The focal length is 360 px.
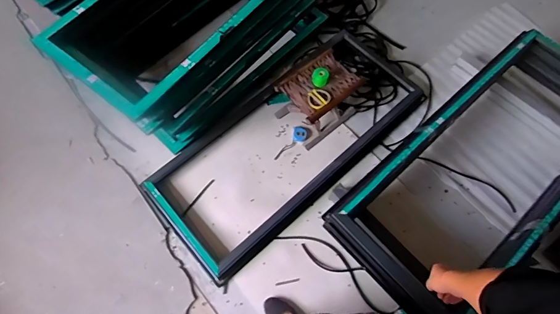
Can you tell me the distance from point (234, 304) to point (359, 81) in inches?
42.47

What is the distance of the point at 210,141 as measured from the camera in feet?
5.72

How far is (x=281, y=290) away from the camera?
1.44 metres

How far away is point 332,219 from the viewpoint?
4.220 ft

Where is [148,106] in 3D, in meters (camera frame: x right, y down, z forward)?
(-0.488, -0.187, 1.327)

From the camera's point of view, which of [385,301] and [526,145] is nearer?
[385,301]

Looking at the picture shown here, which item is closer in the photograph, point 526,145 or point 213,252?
point 213,252

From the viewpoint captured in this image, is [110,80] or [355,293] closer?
[355,293]

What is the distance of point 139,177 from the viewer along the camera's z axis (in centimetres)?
167.1

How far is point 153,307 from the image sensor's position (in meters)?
1.43

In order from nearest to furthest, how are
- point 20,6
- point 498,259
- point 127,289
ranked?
point 498,259 → point 127,289 → point 20,6

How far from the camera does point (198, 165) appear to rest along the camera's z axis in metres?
1.67

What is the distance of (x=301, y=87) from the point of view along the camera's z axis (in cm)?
154.8

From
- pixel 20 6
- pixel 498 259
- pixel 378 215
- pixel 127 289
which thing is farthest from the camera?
pixel 20 6

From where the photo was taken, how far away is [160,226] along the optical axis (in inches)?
61.49

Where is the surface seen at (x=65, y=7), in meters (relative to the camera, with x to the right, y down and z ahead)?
(-1.230, -0.856, 2.039)

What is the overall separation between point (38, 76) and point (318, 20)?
1.54 metres

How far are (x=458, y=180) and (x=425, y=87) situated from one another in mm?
535

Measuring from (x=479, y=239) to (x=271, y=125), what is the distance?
1051 millimetres

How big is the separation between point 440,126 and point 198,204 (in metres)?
1.06

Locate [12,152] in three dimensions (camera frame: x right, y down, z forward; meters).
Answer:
(-1.305, -0.020, 1.735)

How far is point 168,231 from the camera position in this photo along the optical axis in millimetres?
1557

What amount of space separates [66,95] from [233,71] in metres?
0.95
